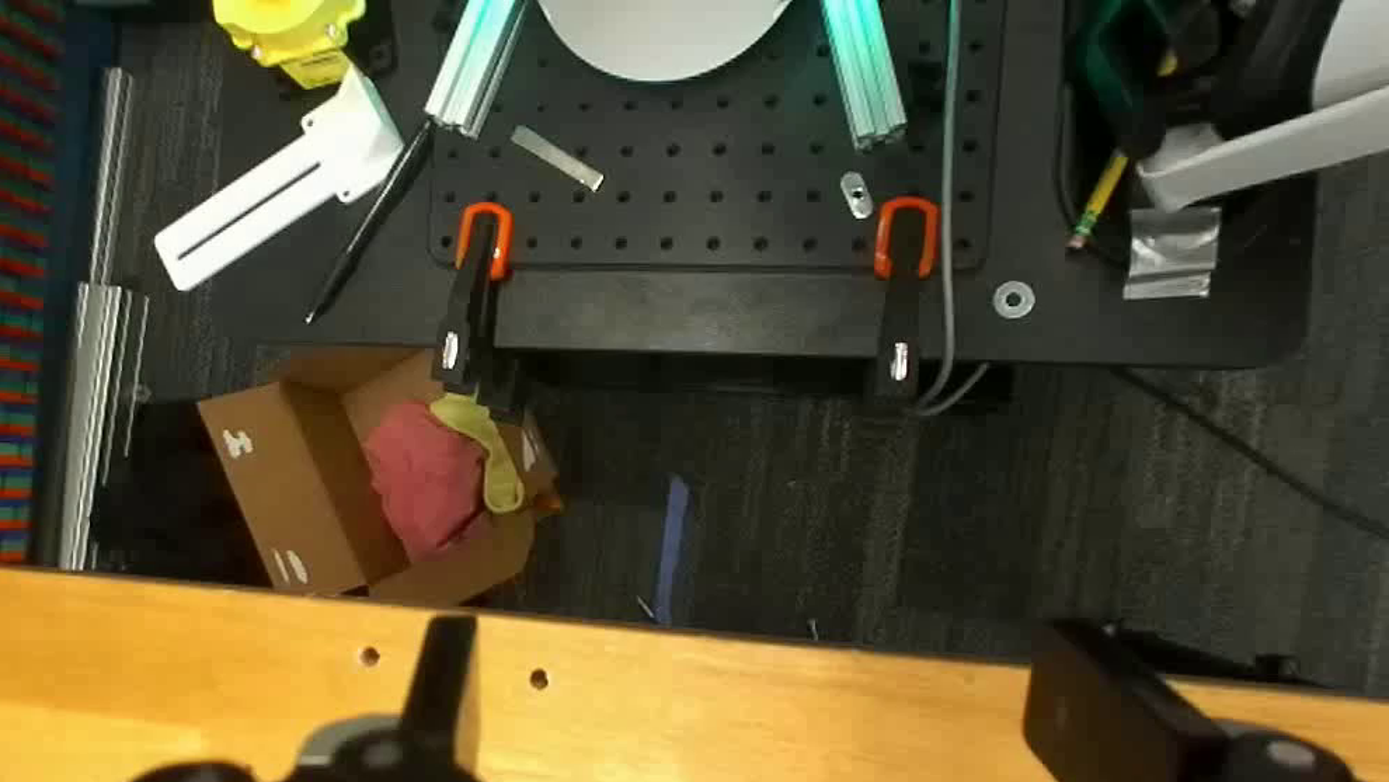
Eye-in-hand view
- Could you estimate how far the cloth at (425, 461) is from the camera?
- From the viewpoint of this photo, the cloth at (425, 461) is 1.30 meters away.
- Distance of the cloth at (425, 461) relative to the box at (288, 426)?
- The Euclidean distance from the box at (288, 426) to the cloth at (425, 461) measures 0.18 meters.
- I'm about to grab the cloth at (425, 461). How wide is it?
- The width across the cloth at (425, 461) works out to 0.14 meters.
